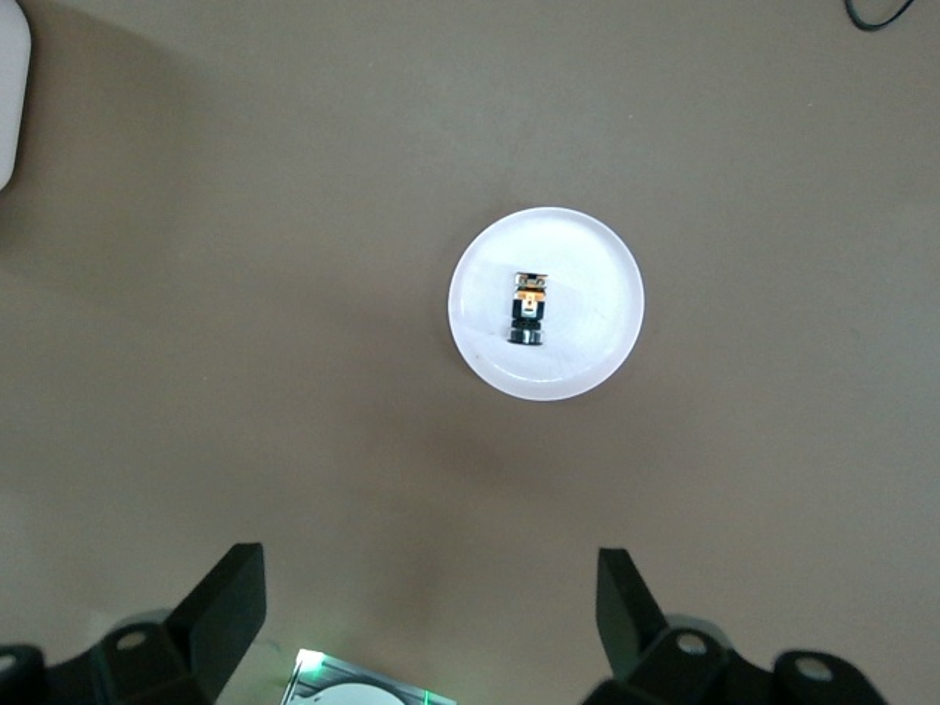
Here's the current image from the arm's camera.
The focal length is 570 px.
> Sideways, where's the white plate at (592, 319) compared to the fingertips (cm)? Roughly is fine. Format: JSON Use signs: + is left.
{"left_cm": -13}
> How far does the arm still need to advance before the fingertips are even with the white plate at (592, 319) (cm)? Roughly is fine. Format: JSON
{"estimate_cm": 39}
